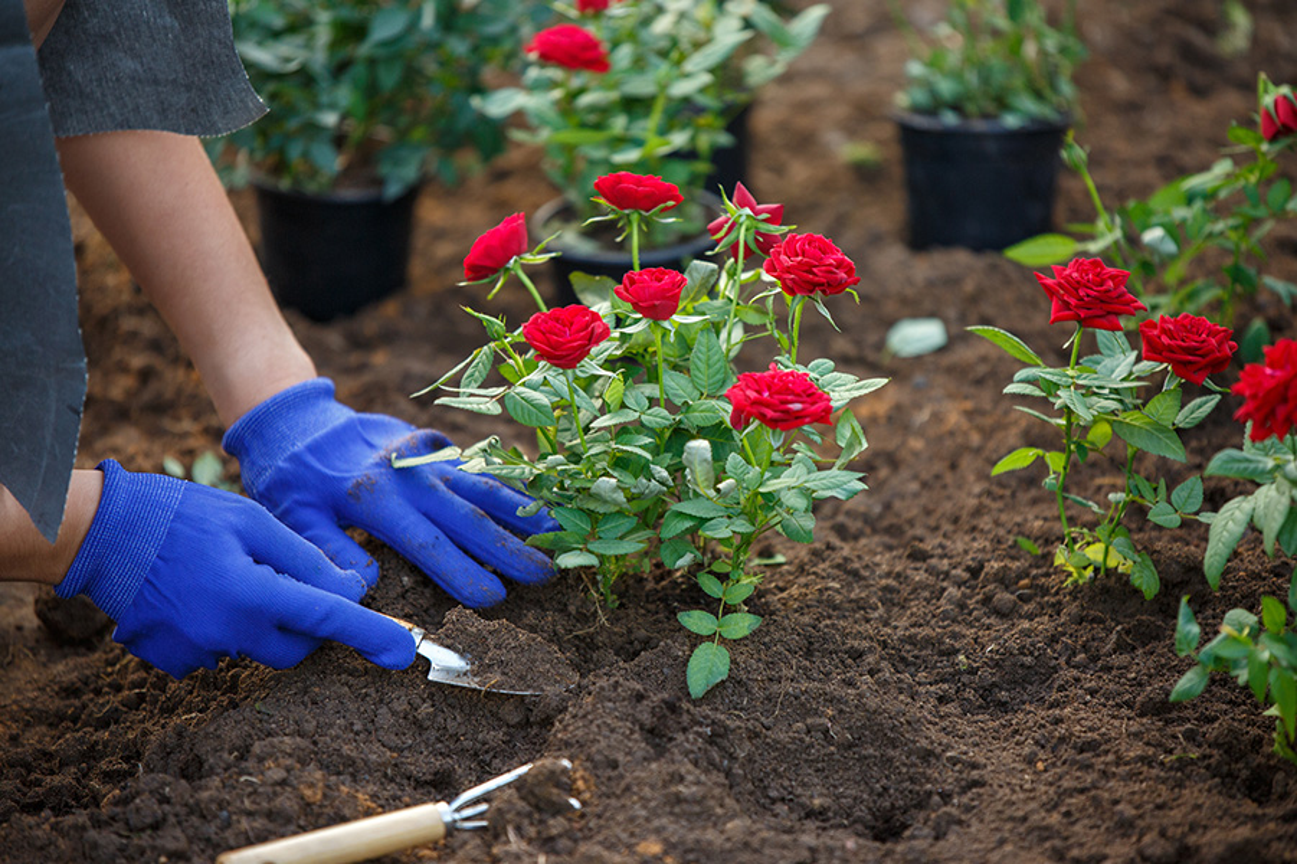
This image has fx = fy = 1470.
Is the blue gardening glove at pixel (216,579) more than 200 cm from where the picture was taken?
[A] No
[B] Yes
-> A
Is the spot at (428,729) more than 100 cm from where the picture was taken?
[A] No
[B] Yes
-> A
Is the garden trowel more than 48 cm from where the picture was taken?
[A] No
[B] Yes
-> B
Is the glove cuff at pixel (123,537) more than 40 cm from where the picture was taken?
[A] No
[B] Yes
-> B
